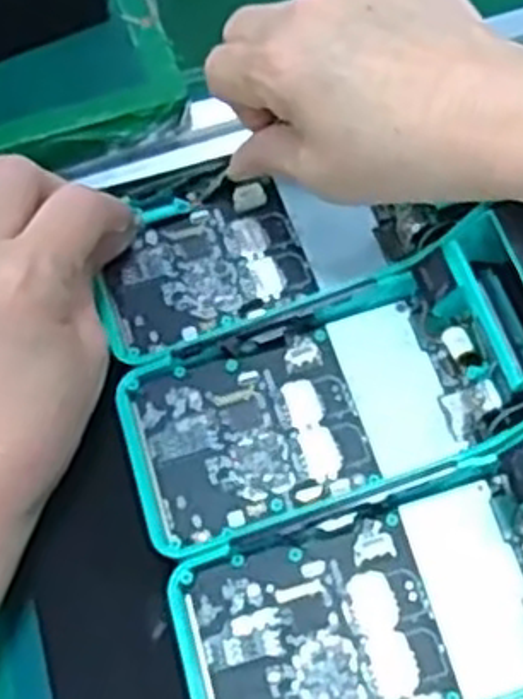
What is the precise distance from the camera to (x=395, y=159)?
0.341 metres

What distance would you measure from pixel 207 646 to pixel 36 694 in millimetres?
68

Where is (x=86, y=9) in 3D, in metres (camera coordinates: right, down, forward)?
(-0.080, -0.155, 0.471)

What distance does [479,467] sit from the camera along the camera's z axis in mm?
366

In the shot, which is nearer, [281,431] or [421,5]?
[421,5]

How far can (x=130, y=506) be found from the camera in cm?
38.4

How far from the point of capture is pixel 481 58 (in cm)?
33.7

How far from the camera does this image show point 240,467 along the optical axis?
38.5 cm

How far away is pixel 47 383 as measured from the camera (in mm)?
351

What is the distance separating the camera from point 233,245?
0.425 m

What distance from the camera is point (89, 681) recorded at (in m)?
0.372

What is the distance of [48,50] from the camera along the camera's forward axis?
0.476 m

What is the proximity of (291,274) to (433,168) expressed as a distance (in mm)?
96

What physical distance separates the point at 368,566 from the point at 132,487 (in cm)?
8.7

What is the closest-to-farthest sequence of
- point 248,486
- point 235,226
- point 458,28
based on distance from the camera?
point 458,28 < point 248,486 < point 235,226

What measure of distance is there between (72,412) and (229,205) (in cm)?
11.7

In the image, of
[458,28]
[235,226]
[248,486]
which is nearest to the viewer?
[458,28]

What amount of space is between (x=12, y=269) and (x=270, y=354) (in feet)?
0.351

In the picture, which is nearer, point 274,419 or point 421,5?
point 421,5

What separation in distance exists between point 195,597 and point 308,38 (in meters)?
0.191

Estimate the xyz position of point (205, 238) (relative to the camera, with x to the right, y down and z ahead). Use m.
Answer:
(-0.022, -0.045, 0.427)

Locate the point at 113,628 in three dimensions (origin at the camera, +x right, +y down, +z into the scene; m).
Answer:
(-0.050, 0.094, 0.376)
